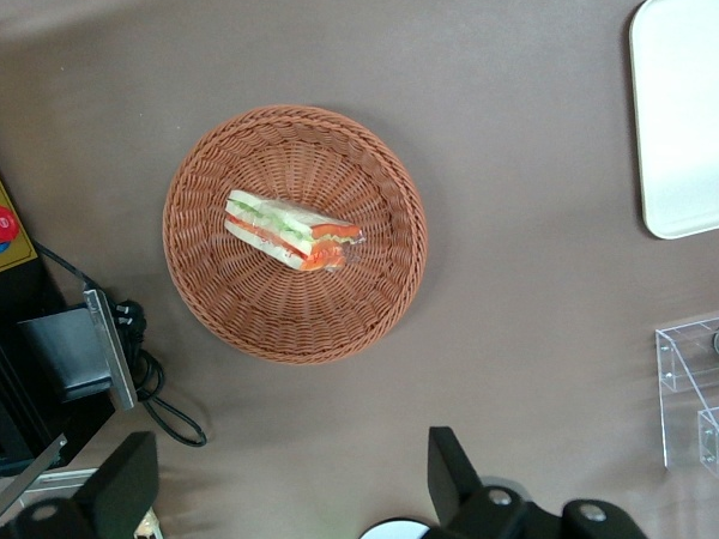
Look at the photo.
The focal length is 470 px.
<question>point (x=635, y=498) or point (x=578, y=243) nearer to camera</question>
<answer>Point (x=578, y=243)</answer>
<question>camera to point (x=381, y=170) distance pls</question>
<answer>Around 50.4 cm</answer>
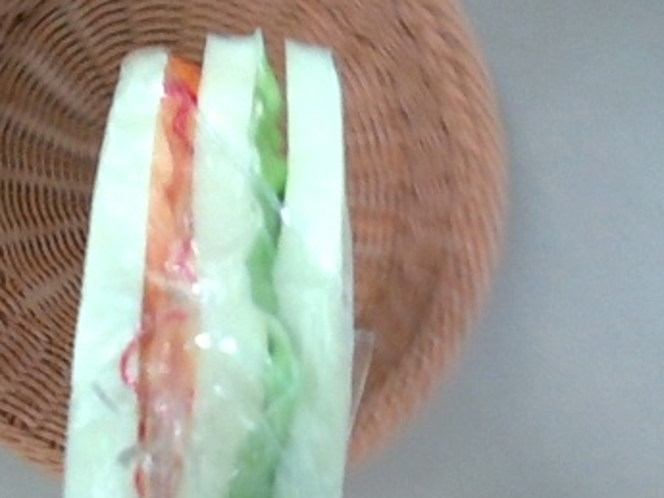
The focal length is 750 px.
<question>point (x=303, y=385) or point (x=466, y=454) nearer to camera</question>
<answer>Point (x=303, y=385)</answer>
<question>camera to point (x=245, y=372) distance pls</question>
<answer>Around 10.7 cm</answer>
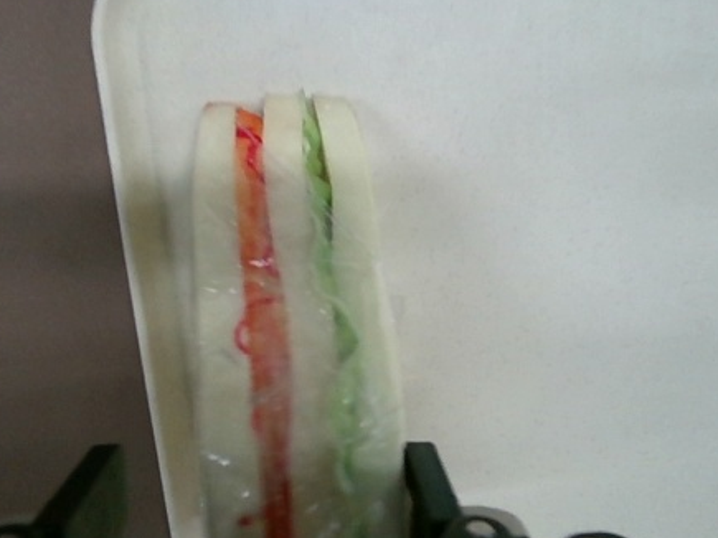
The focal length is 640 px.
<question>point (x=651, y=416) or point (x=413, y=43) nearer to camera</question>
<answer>Point (x=413, y=43)</answer>
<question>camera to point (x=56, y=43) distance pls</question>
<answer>Around 20.3 cm</answer>
